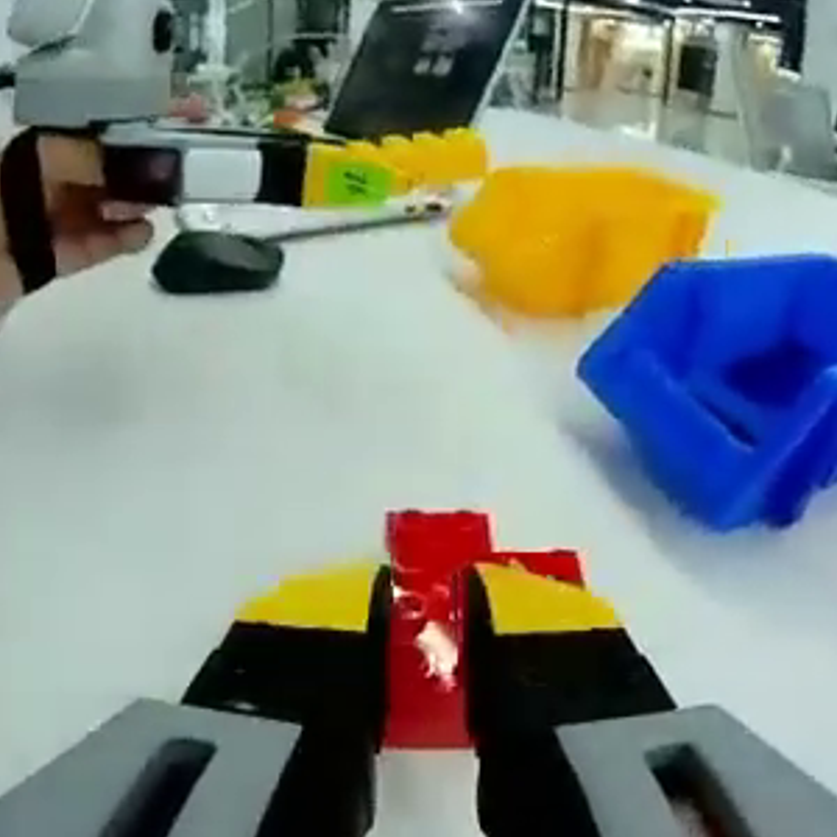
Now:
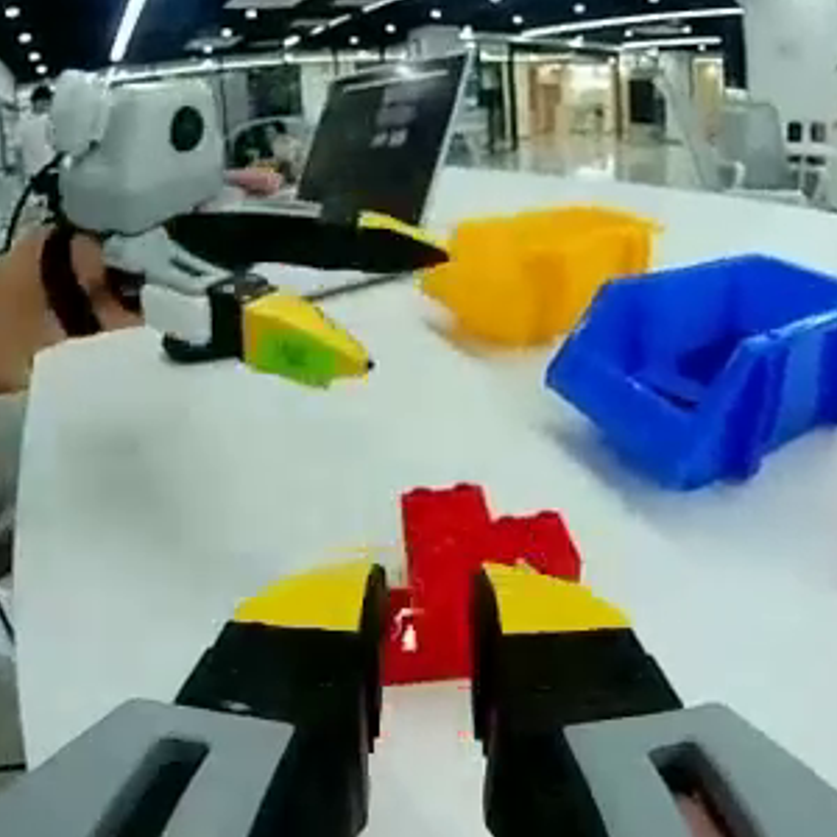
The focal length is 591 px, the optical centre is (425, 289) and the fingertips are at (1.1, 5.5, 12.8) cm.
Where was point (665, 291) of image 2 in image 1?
[726, 285]
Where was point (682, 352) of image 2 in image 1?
[732, 359]
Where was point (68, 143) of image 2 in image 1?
[41, 37]
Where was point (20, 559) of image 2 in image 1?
out of view
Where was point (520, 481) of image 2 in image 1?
[533, 503]
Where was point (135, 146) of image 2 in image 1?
[114, 44]
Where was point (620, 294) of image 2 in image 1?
[679, 283]
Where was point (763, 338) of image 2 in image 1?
out of view
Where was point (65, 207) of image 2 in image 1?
[25, 106]
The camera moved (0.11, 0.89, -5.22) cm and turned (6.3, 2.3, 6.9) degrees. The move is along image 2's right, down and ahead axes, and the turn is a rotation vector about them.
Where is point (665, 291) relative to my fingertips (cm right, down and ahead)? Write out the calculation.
Same point in image 1: (726, 285)
Lens distortion: too large to triangulate
Depth ≈ 32.6 cm
Right of the camera ≈ 14.1 cm
Down from the camera ≈ 0.1 cm
Offset = (right, down, depth) − fingertips = (14.1, 0.1, 32.6) − (1.1, 5.5, 12.8) = (13.0, -5.4, 19.8) cm
Would the fingertips close on that exact spot? no
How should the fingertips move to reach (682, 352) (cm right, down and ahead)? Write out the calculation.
Same point in image 1: (732, 359)
Lens distortion: too large to triangulate
Depth ≈ 34.2 cm
Right of the camera ≈ 16.0 cm
Down from the camera ≈ 3.9 cm
Offset = (right, down, depth) − fingertips = (16.0, 3.9, 34.2) − (1.1, 5.5, 12.8) = (14.9, -1.6, 21.4) cm
Would the fingertips close on that exact spot? no
